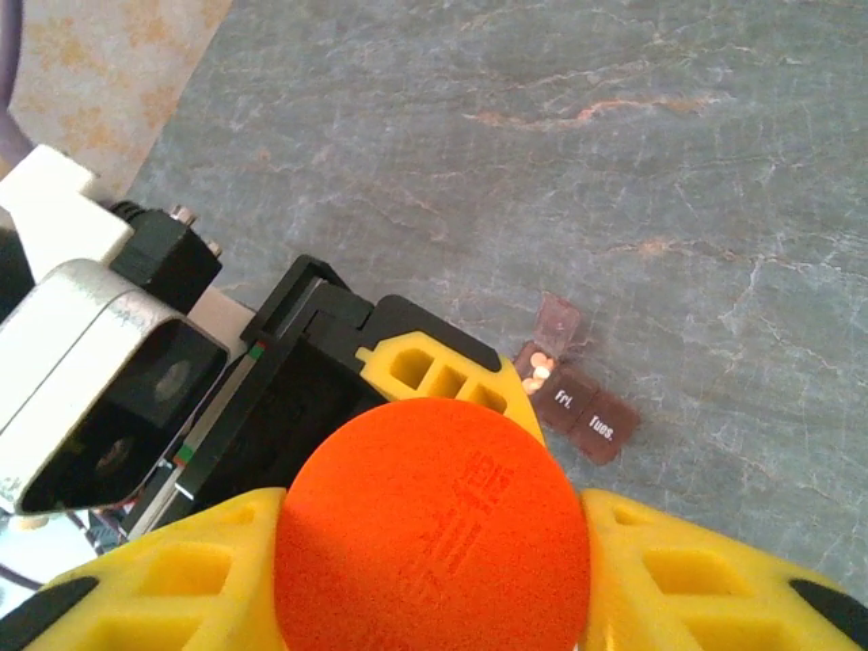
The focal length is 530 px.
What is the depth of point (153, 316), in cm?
9.5
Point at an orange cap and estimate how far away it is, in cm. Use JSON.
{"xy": [431, 529], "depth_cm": 7.6}
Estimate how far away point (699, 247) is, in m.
0.33
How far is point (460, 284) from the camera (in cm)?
40.2
